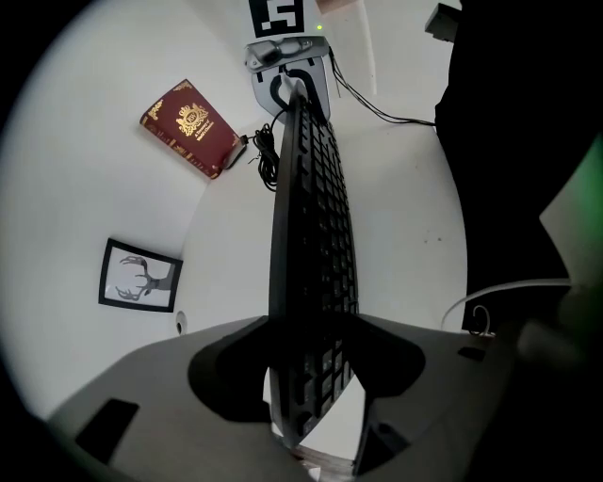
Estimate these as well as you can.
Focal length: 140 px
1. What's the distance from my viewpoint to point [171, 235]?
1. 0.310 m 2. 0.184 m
1
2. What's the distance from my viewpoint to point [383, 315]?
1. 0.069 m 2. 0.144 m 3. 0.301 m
2
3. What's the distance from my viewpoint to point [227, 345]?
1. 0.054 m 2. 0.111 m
1
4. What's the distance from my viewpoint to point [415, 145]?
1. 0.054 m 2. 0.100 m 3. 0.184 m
3
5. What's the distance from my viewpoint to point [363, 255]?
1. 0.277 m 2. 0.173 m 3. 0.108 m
2
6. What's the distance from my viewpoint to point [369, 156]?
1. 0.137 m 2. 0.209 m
2
